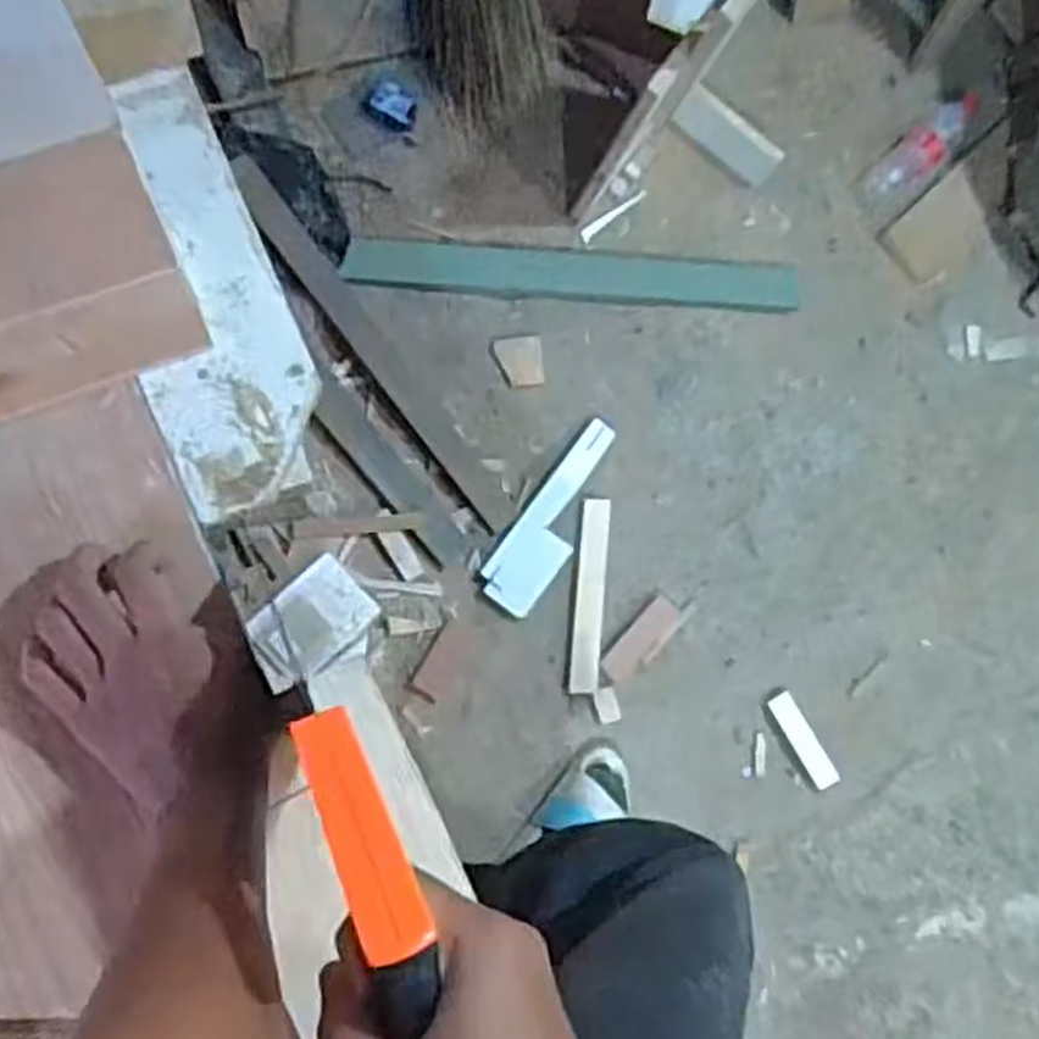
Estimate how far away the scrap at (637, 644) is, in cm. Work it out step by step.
Edge pixels: (675, 605), (608, 681)
Physical size ≈ 13.8 cm
Size in pixels = √((675 − 608)² + (681 − 605)²) = 101 px
Focal length ≈ 980 px
Depth = focal length × physical size / size in pixels = 980 × 13.8 / 101 = 133.9 cm
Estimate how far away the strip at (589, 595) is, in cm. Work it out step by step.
Edge pixels: (595, 498), (582, 695)
Physical size ≈ 26.8 cm
Size in pixels = √((595 − 582)² + (695 − 498)²) = 197 px
Depth = focal length × physical size / size in pixels = 980 × 26.8 / 197 = 133.3 cm
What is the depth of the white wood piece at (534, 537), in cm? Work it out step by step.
Edge pixels: (615, 432), (493, 602)
Physical size ≈ 28.3 cm
Size in pixels = √((615 − 493)² + (602 − 432)²) = 209 px
Depth = focal length × physical size / size in pixels = 980 × 28.3 / 209 = 132.7 cm
